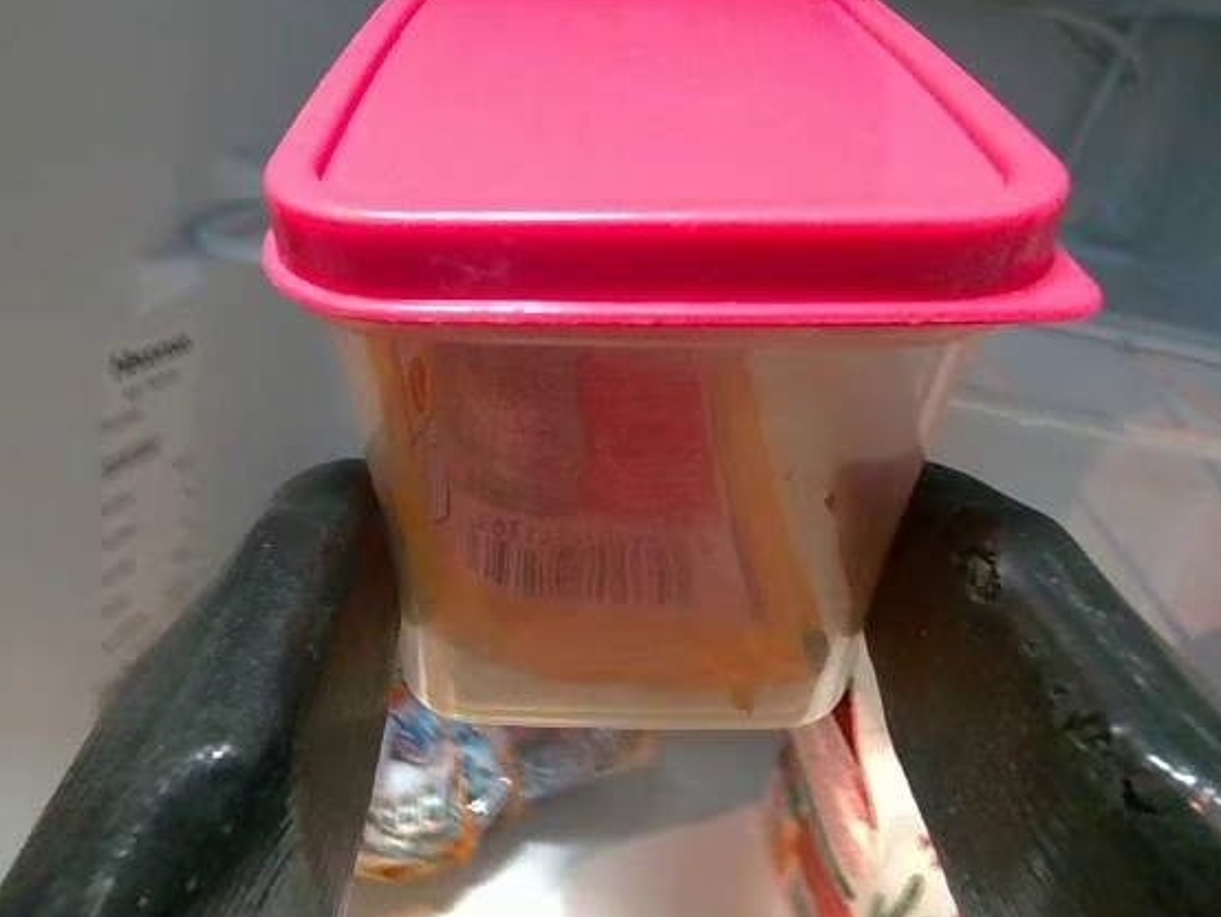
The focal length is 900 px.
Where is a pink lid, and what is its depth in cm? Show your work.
Location: (543, 144)
Edge pixels: (283, 143), (1036, 143)
Size in pixels = 1036 − 283 = 753 px
Physical size ≈ 6.0 cm
Depth = focal length × physical size ÷ size in pixels = 900 × 6.0 ÷ 753 = 7.2 cm
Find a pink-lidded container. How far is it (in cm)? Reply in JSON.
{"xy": [655, 239], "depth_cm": 6.0}
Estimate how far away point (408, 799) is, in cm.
23.9
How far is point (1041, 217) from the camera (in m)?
0.061
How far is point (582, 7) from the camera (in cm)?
10.8
